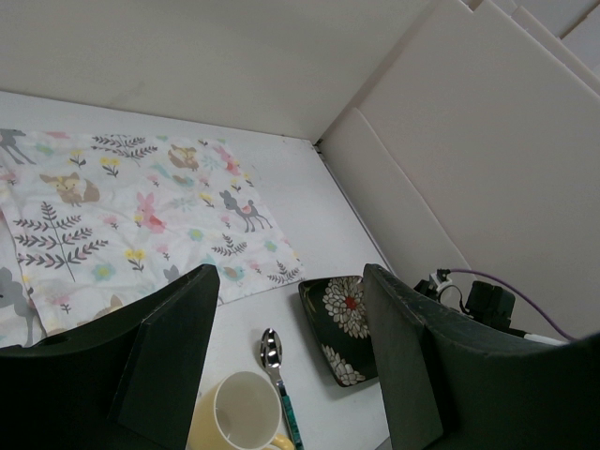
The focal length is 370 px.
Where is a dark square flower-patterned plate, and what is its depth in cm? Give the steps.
Position in the image: (332, 300)
Edges: (329, 279), (346, 386)
Span in pixels = √((346 − 329)² + (386 − 279)²) = 108 px
True span ≈ 19.5 cm
Depth = focal length × true span ÷ span in pixels = 370 × 19.5 ÷ 108 = 66.8 cm
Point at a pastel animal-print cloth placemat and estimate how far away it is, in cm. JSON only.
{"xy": [113, 215], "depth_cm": 52.4}
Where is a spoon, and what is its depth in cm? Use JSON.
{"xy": [272, 351], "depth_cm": 53.3}
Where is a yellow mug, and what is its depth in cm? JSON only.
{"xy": [238, 412], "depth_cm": 43.5}
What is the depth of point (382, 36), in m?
0.824
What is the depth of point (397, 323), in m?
0.099
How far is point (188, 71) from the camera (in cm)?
66.2
